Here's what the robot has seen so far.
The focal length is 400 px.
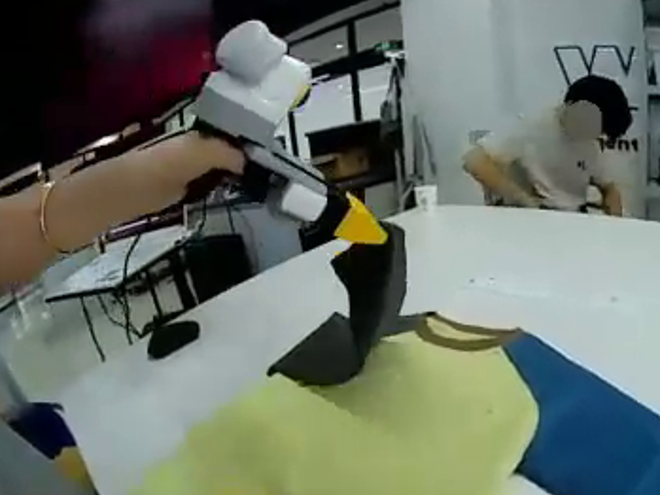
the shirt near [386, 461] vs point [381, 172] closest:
shirt near [386, 461]
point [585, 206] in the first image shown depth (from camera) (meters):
1.118
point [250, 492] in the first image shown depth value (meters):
0.285
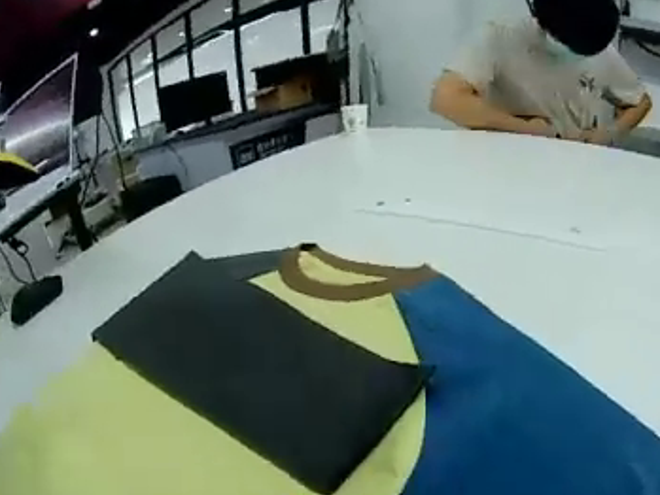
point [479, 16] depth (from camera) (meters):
2.225
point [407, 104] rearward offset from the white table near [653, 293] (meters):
2.239
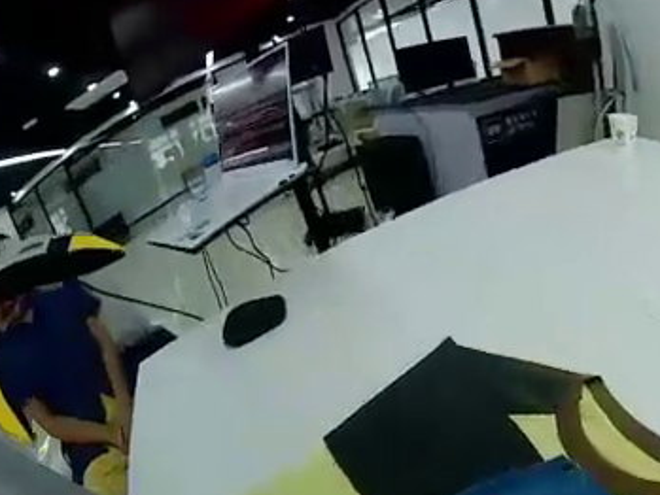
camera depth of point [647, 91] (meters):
1.669
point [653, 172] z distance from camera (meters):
0.560
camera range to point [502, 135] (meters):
1.991
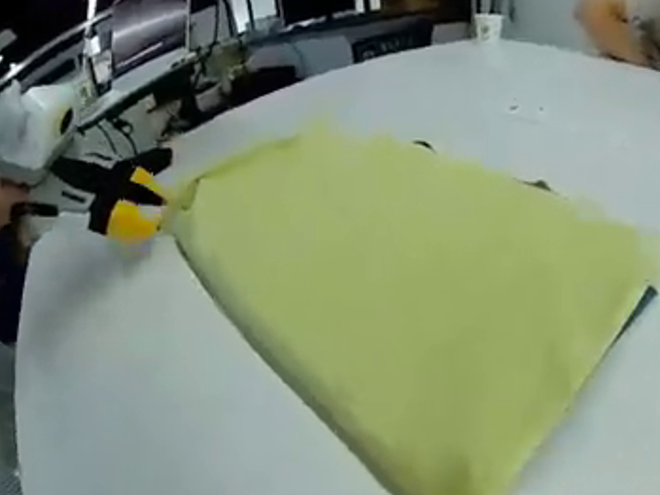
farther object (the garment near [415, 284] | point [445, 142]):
point [445, 142]
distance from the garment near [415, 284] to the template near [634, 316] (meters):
0.122
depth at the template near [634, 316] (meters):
0.161
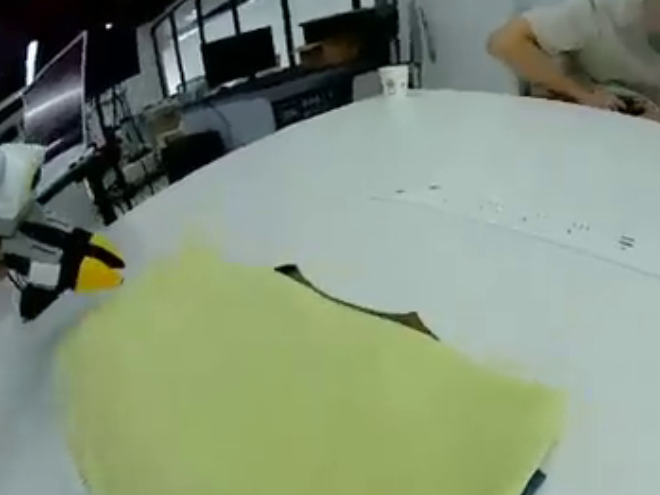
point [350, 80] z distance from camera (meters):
2.276
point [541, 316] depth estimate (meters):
0.221
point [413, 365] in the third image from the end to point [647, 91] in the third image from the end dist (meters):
2.395
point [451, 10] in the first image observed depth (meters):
2.419
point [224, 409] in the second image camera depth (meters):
0.215
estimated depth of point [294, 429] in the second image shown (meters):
0.191
